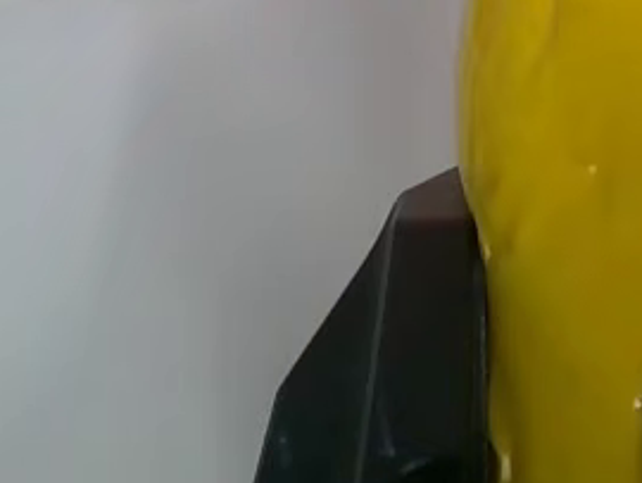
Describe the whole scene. A glossy yellow object fills the right side of the view, cut off by the frame. A dark, angular piece, probably part of the gripper, rises from the bottom edge and meets its left side. The rest is a plain, blurry pale grey background.
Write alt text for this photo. A close-up of a dark, angular piece against a shiny yellow object, with a plain grey background.
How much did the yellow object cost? Can't tell from the photo.
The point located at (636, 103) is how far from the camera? 2.6 inches
